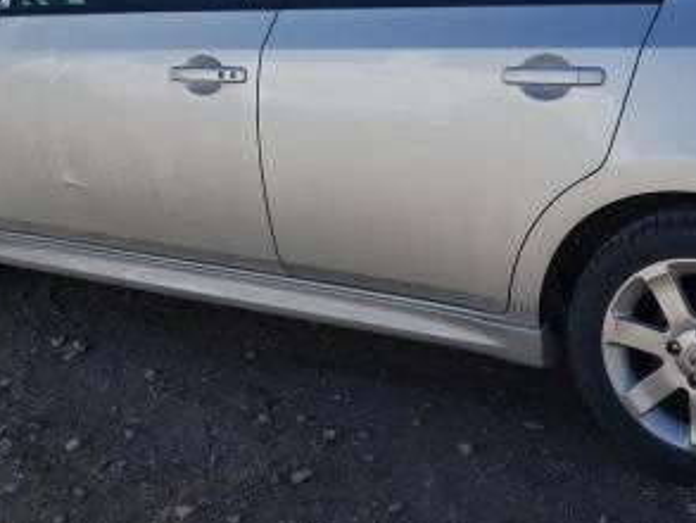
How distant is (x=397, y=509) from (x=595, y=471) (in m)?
0.52

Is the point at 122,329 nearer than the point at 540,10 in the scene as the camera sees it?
No

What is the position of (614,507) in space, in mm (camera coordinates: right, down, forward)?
(647, 595, 2838)

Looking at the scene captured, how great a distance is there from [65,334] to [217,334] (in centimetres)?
50

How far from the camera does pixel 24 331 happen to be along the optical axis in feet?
13.0

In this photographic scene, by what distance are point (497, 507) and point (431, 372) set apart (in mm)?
741

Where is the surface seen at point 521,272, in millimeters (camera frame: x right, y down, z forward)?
(436, 27, 2910)

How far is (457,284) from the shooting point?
3.04 meters

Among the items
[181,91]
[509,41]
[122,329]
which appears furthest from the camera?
[122,329]

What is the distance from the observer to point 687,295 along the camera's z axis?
108 inches

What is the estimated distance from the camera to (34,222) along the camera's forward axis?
378cm

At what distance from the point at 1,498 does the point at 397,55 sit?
1493 mm

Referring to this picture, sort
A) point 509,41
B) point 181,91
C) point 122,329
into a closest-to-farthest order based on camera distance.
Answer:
point 509,41, point 181,91, point 122,329

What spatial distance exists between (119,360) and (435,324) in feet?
3.77

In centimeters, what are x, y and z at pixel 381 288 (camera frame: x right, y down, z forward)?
(9, 7, 319)

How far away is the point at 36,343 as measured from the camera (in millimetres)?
3890

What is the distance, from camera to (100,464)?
3.20m

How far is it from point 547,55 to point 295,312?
1.06 m

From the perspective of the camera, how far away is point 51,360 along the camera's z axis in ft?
12.4

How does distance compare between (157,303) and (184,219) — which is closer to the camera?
(184,219)

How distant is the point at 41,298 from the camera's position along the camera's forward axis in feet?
13.8

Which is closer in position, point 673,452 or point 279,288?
point 673,452

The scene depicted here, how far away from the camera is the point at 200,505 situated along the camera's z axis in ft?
9.83
